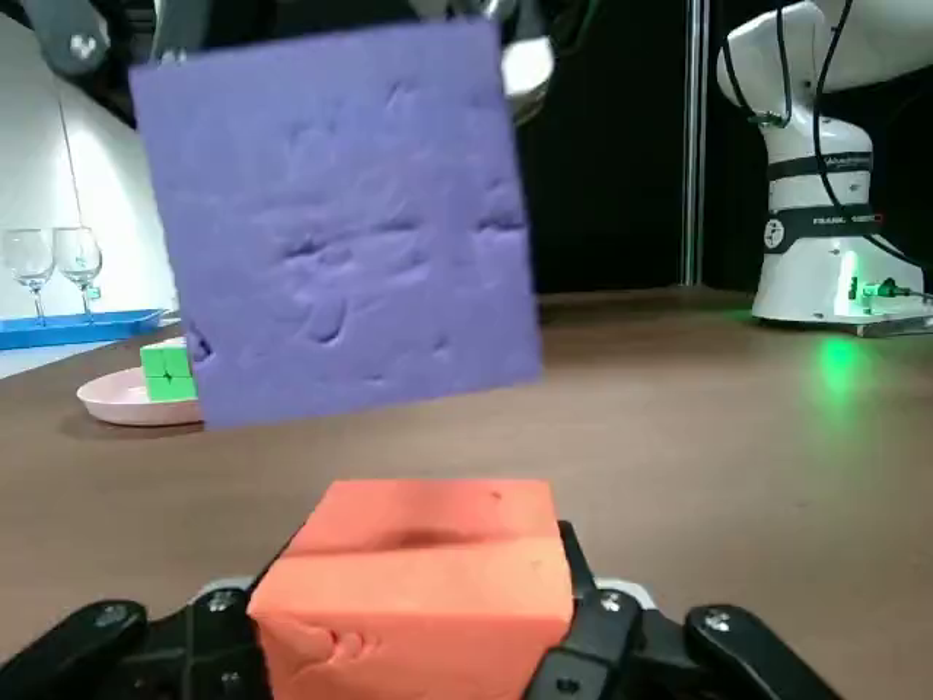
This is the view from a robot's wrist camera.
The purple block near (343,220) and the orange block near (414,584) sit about 2.7 in from each other.
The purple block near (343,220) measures 2.2 in across.
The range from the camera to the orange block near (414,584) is 4.3 in.
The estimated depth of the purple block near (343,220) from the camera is 3.4 in.
